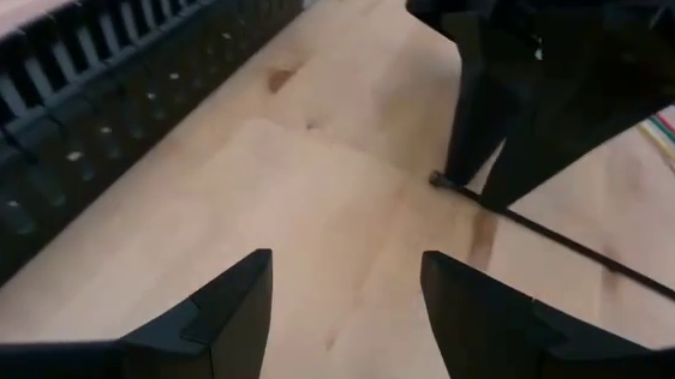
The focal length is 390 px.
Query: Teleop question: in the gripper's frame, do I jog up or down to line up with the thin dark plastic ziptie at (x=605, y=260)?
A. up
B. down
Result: B.
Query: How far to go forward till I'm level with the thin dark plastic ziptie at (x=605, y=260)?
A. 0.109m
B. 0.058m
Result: B.
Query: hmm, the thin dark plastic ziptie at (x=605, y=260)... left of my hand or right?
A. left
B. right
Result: B.
